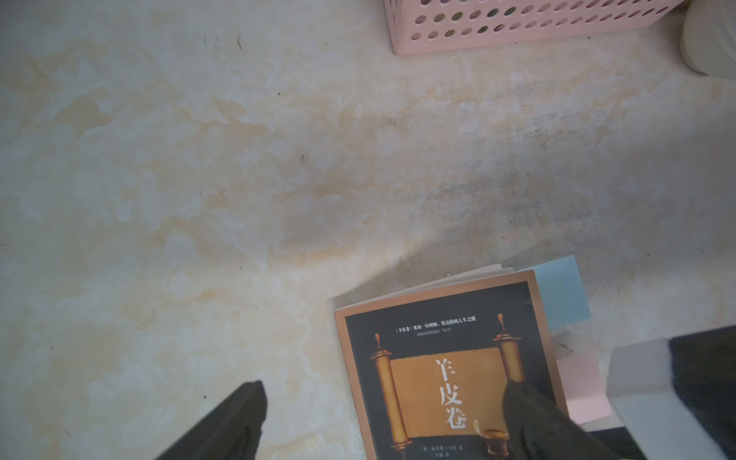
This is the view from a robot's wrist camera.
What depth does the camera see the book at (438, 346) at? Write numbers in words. eighteen centimetres
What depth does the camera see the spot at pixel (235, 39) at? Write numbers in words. twenty-two centimetres
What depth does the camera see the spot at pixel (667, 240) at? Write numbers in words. twenty-four centimetres
